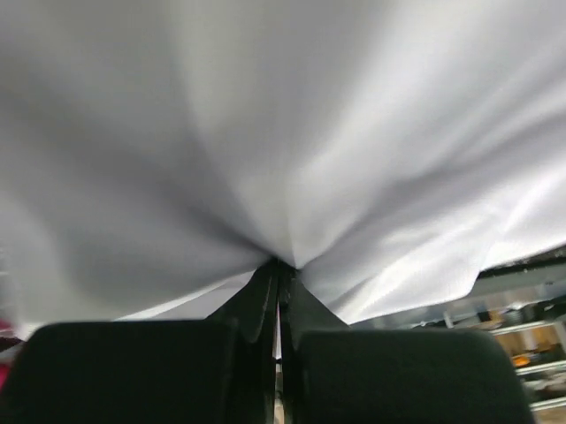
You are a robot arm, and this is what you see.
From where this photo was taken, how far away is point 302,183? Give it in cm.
Close to 11.2 cm.

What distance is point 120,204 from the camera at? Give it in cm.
Around 10.3 cm.

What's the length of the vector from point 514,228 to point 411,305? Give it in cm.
Approximately 7.0 cm.

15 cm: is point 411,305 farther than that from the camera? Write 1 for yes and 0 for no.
1

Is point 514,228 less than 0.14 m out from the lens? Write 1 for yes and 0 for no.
0

